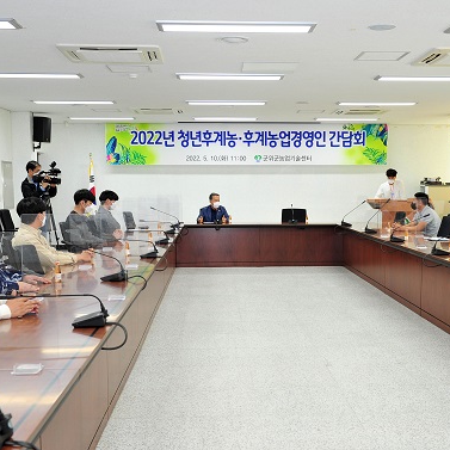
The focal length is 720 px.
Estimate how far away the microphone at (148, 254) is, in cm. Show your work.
Edge pixels: (127, 240), (160, 256)
True span across the view ≈ 35.2 cm
Span in the image = sqrt((160 - 127)^2 + (256 - 240)^2) = 37 px
Depth = focal length * true span / span in the image = 720 * 35.2 / 37 = 685.0 cm
